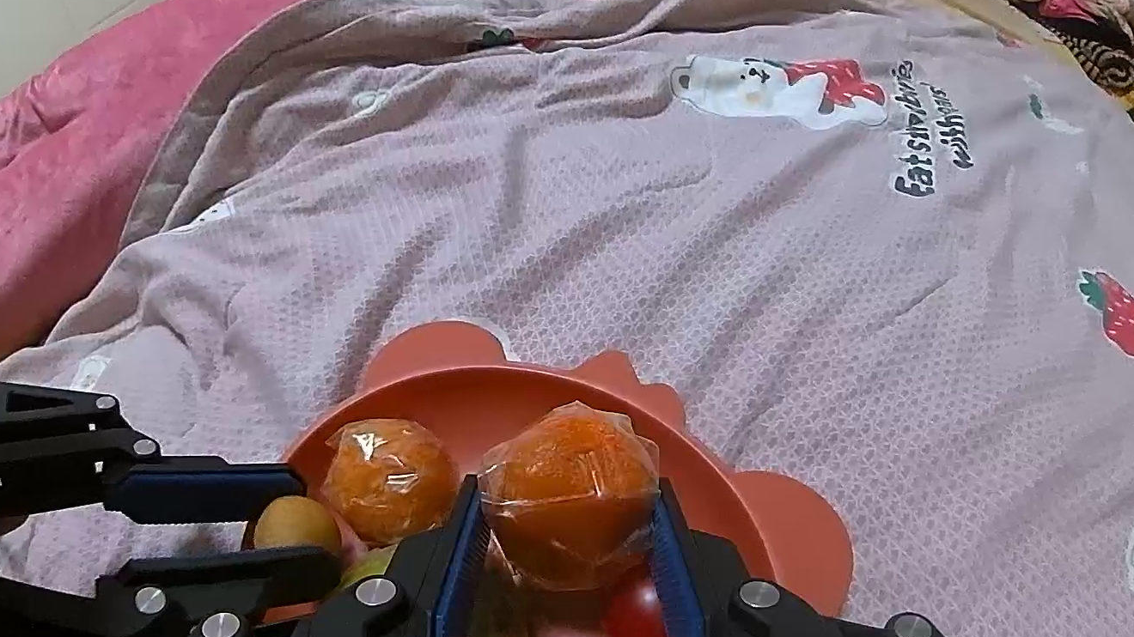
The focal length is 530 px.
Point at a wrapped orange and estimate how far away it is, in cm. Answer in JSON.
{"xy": [567, 498], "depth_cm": 10.2}
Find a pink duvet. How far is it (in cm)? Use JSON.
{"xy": [228, 38], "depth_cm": 28.8}
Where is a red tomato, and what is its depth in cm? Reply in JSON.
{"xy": [637, 612], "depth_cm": 10.9}
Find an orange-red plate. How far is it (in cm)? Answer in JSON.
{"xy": [778, 528], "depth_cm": 12.0}
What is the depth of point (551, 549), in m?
0.103
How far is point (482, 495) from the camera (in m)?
0.110
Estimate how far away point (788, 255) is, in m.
0.192
